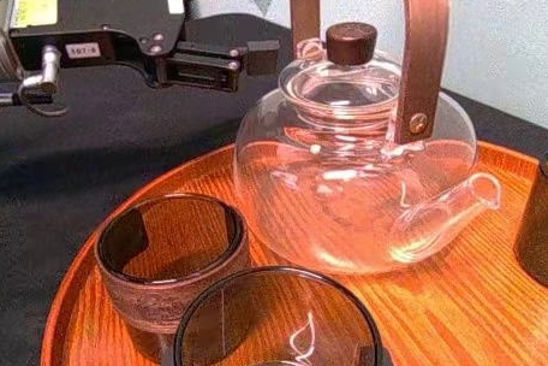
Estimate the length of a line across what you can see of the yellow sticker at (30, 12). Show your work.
True size ≈ 2.4 cm
Edges: (13, 12), (57, 12)
Size in pixels = 57 - 13 = 44 px
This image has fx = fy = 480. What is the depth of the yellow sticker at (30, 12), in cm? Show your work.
Distance from the camera = focal length * true size / size in pixels = 480 * 2.4 / 44 = 26.2 cm
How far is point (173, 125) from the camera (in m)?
0.46
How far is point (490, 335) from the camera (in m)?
0.23
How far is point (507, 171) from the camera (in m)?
0.34
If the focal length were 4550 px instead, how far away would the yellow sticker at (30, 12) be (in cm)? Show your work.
Distance from the camera = focal length * true size / size in pixels = 4550 * 2.4 / 44 = 248.2 cm
